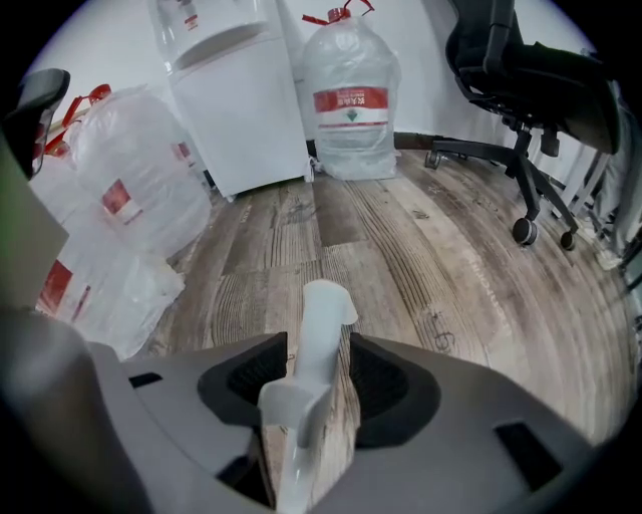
1. At what distance from the camera does point 302,180 appear in centimeters? Reply in plain English.
Point 302,180 has a depth from the camera of 44.5 cm.
2. Report the depth value at point 358,126. I need it in centimeters. Reply in plain English.
The depth of point 358,126 is 30.1 cm.
3. Please compute the straight-line distance between point 449,170 and point 449,305. I need it in centimeters. Reply in plain English.
From point 449,170 to point 449,305 it is 55.8 cm.
4. Looking at this photo, what's the depth of point 255,375 in centimeters? Reply in plain English.
Relative to the camera, point 255,375 sits at a depth of 6.5 cm.
5. How far into the scene is point 339,258, counting from the camera in centimeters? Reply in plain English.
Looking through the camera, point 339,258 is about 24.4 cm away.
6. When you look at this picture and think about how far things are from the camera, which would you say is nearer, point 449,170 or point 449,305? Reply in plain English.
Point 449,170 and point 449,305 differ in depth, and the closer of them is point 449,305.
